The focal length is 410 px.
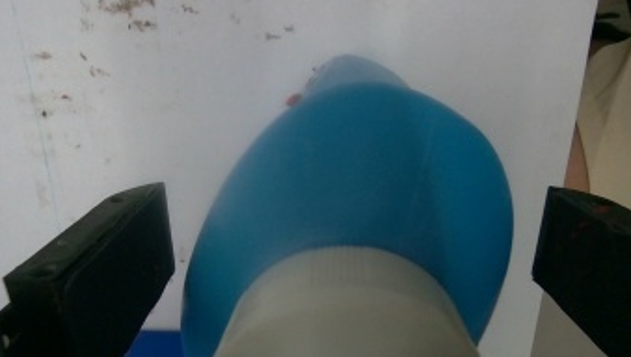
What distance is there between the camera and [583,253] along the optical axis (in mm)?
79

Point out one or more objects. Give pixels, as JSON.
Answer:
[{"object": "bottle", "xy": [363, 201]}]

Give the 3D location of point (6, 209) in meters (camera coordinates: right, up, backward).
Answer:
(-0.183, -0.018, -0.235)

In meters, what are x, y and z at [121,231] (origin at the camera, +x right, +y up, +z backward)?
(-0.036, -0.010, -0.074)

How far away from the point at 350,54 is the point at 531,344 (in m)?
0.208

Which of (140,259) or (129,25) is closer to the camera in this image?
(140,259)

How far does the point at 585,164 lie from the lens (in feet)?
0.916

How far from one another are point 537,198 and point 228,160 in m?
0.171

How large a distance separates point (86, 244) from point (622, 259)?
0.093 metres

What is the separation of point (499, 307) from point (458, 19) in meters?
0.168

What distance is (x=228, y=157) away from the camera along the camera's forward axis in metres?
0.220

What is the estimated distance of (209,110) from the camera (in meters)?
0.212

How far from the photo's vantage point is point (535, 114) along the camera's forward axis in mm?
208

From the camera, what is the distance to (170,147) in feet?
0.719

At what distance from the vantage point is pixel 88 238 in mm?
71

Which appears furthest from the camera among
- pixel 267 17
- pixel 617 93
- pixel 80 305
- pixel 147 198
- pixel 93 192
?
pixel 617 93

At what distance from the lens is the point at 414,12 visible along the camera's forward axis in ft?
0.638

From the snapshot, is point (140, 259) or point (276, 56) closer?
point (140, 259)
